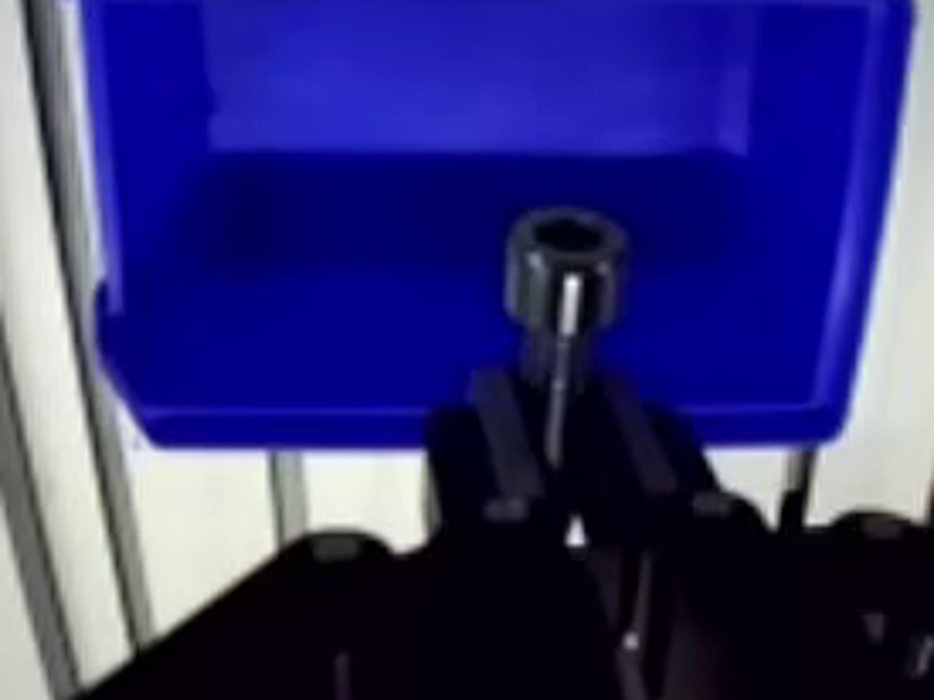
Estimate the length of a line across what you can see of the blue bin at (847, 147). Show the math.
Physical size ≈ 16.7 cm
Edges: (93, 180), (891, 180)
Size in the image = 891 − 93 = 798 px
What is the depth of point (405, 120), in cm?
31.5
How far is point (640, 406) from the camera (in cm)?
16.4
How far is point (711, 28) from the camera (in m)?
0.300
